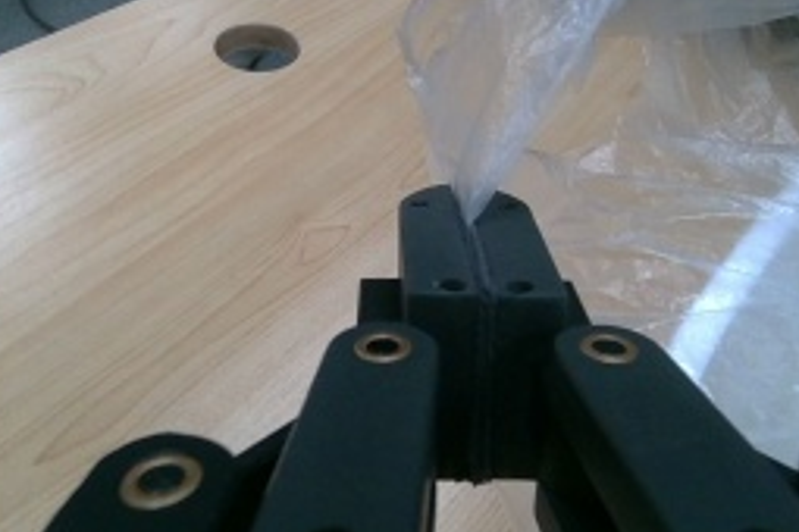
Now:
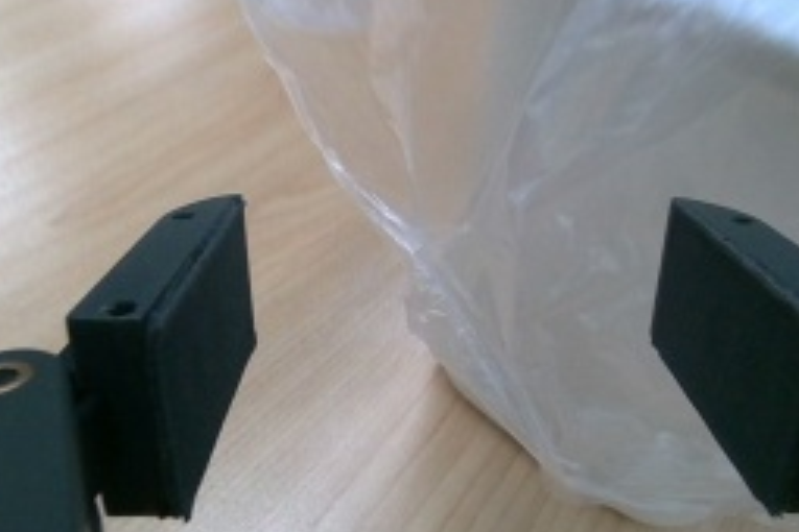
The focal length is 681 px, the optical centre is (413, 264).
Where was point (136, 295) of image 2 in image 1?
on the gripper
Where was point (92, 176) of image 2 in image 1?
[91, 382]
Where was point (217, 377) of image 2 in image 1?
on the gripper
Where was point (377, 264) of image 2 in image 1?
hidden
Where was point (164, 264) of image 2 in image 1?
on the gripper
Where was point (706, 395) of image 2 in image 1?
on the gripper
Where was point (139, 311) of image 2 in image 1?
on the gripper
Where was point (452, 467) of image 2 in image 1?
out of view
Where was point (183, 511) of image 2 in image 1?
on the gripper
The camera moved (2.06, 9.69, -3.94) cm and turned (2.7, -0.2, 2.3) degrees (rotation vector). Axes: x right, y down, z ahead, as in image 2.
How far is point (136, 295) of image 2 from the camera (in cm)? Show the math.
Match in image 1: it moves with the camera, so can't triangulate
Estimated depth ≈ 7.8 cm
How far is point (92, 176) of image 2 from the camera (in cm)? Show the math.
Match in image 1: (91, 382)
Lens distortion: small
Without the rotation = (91, 382) rotated by (-2.7, 0.2, -2.3) degrees = (96, 428)
Shift in y = 428 − 176 = 252 px
Pixels from centre = 428 − 264 = 164 px
Depth = (focal length × move down − pixels from centre × move ahead) ÷ shift = (681 × 9.69 − 164 × (-3.94)) ÷ 252 = (6598.89 − (-646.16)) ÷ 252 = 7245.05 ÷ 252 = 28.8 cm
